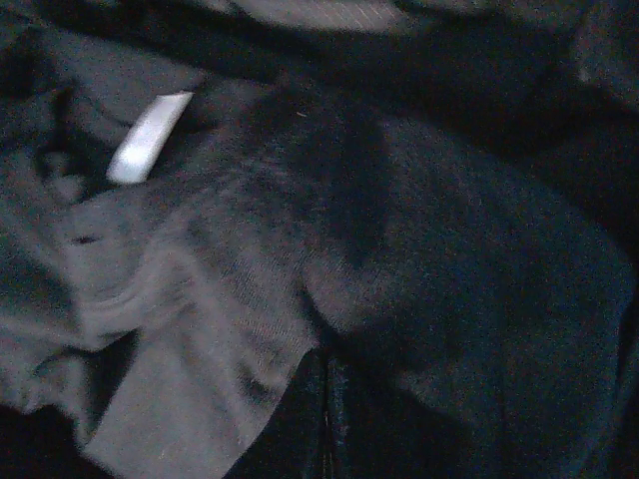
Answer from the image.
- Which ways, and how much each, should the gripper shift so its fingertips land on the black cloth near (221, 279)? Use a full sentence.
- Relative to the jaws and in their own frame, the black cloth near (221, 279) is 31 mm to the left, 9 mm up and 25 mm forward.
